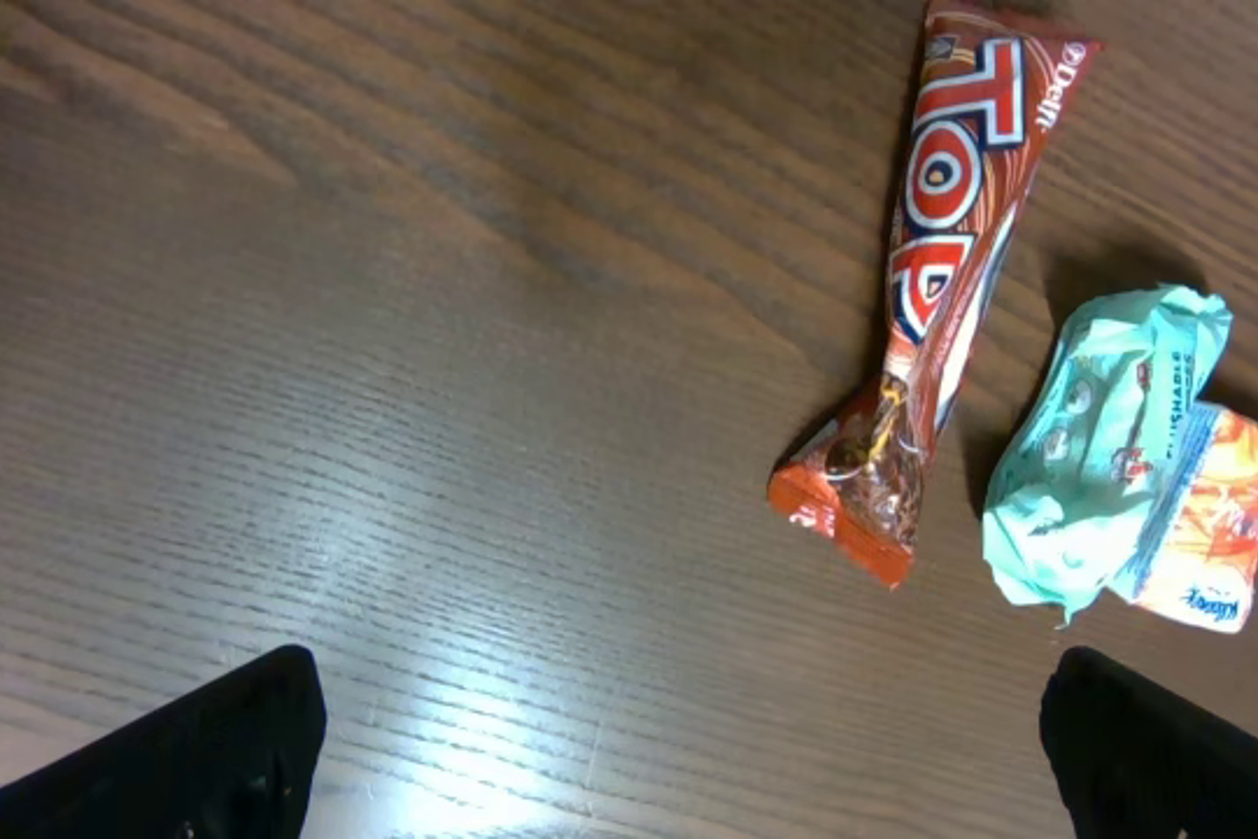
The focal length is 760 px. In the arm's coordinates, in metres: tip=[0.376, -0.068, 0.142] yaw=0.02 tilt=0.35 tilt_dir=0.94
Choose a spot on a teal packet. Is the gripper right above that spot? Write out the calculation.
Teal packet: pixel (1082, 476)
Where the gripper would land: (575, 443)
Gap right in the picture ≈ 0.161 m
Gap up in the picture ≈ -0.010 m
Picture right, in the arm's axes = (cos(yaw), sin(yaw)) = (cos(0.02), sin(0.02)) = (1.000, 0.020)
Picture up, in the arm's axes = (-sin(yaw), cos(yaw)) = (-0.020, 1.000)
Move = gap right × picture right + gap up × picture up = 0.161 × (1.000, 0.020) + (-0.010) × (-0.020, 1.000) = (0.161, -0.007) m
Target = tip + move = (0.376, -0.068) + (0.161, -0.007) = (0.537, -0.075) m
Distance to move = √(0.161² + (-0.007)²) = 0.161 m
Lined up (within 0.02 m)? 0.161 ≥ 0.02, so no
